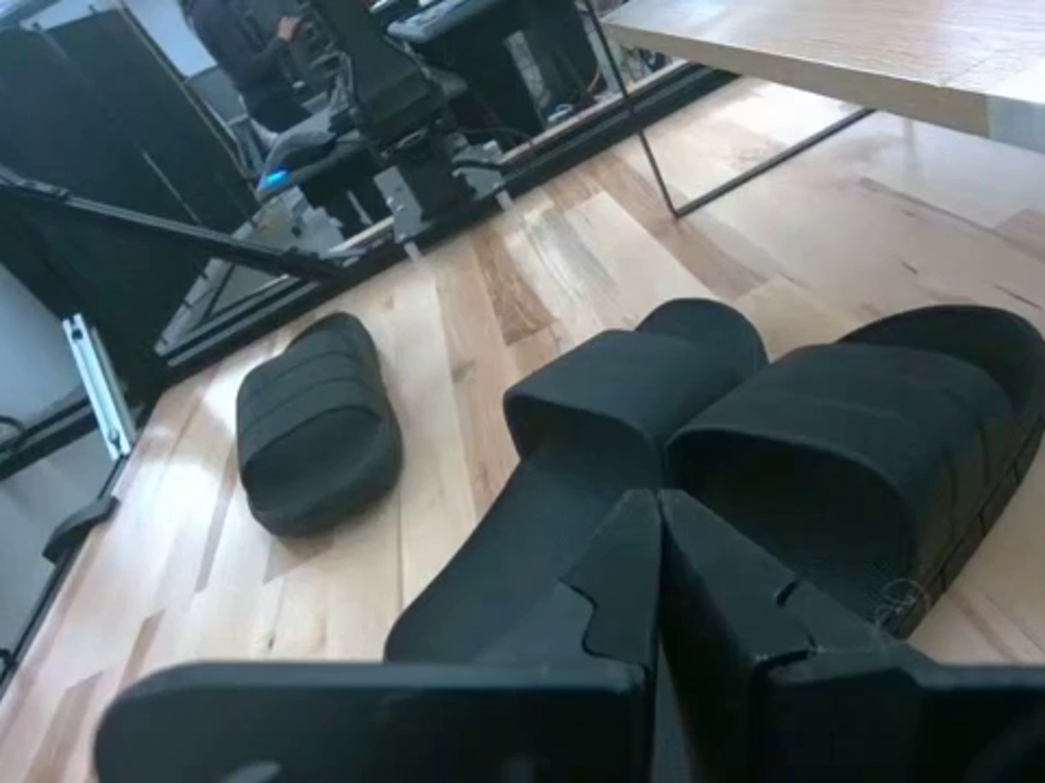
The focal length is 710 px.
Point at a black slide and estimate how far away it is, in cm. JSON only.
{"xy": [316, 420], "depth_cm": 42.3}
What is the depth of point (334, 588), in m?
0.372
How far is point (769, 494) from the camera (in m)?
0.239
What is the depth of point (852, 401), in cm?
22.5
